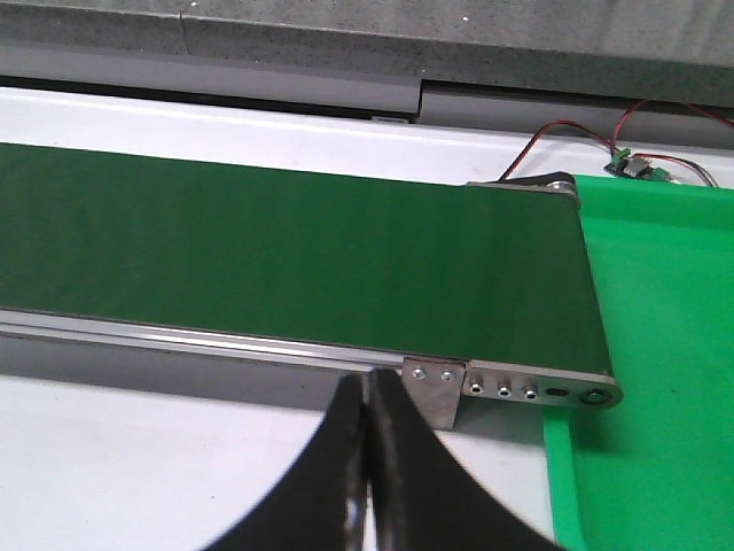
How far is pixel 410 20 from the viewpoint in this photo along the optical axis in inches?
18.99

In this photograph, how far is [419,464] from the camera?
0.259 feet

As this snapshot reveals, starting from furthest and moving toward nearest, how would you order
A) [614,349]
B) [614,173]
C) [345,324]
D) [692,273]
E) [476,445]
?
[614,173], [692,273], [614,349], [476,445], [345,324]

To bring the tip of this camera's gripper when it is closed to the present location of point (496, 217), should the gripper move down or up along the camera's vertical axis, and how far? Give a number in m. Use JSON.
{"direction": "up", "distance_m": 0.061}

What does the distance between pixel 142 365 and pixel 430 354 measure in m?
0.188

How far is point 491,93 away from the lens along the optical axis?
50.8 centimetres

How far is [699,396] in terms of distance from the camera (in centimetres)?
34.4

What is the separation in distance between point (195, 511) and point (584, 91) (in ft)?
1.393

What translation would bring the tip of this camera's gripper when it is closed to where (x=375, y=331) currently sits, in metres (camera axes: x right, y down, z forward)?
(0.001, 0.004, 0.183)

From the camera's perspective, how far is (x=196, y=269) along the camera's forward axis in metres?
0.325

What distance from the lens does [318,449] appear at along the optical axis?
0.275 feet

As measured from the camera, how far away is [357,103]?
529 millimetres

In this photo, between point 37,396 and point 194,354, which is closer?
point 194,354

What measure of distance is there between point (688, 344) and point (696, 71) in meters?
0.227

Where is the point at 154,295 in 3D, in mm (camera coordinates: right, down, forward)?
(-120, 18, 312)

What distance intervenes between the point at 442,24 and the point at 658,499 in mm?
383

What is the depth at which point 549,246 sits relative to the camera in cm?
34.5

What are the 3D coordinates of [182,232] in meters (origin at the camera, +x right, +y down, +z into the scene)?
(-0.115, -0.019, 0.344)

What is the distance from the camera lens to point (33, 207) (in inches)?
13.97

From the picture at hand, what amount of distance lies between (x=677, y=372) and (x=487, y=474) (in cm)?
14.1

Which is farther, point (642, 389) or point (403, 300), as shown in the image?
point (642, 389)

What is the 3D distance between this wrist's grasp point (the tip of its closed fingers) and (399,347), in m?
0.179

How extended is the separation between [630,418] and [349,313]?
0.180m

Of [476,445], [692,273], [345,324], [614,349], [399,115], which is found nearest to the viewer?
[345,324]

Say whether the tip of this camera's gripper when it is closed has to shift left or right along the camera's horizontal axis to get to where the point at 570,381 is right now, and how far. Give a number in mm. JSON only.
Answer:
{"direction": "right", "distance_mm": 100}

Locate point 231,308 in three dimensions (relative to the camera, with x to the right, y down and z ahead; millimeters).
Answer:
(-77, 24, 308)
